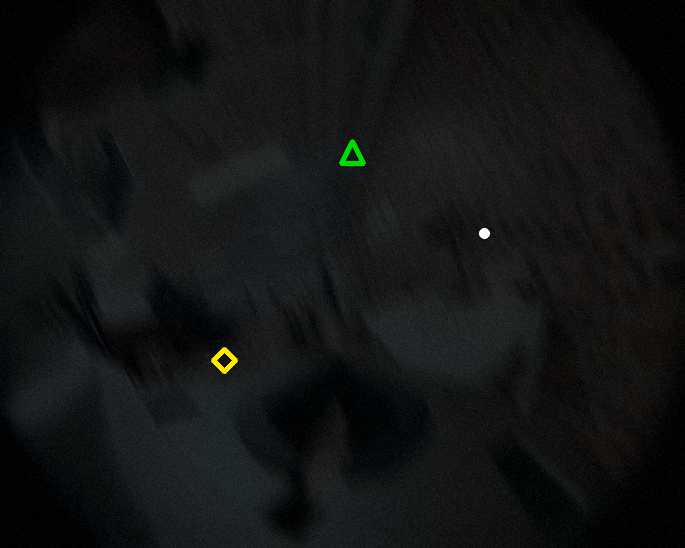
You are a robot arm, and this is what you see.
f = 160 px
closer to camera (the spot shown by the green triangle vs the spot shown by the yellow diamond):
the spot shown by the green triangle
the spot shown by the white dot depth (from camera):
0.6 metres
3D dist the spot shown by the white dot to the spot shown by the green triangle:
2.0 metres
